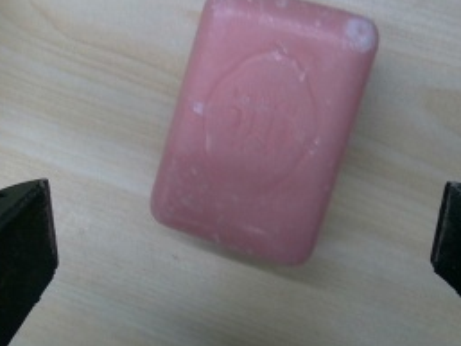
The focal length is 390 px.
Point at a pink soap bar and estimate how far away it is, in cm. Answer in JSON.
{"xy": [284, 51], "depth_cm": 11.0}
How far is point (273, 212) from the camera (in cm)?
11.4
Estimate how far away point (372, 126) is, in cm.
13.6
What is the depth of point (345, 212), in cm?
13.9
